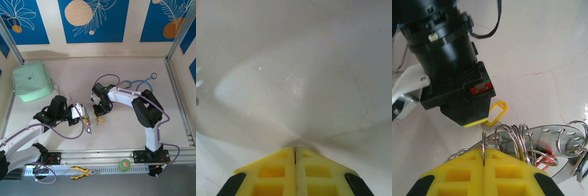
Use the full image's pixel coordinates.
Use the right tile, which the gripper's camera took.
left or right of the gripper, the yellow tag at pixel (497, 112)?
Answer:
Confirmed: right.
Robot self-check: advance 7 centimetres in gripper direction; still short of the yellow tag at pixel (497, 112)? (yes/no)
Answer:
Yes.
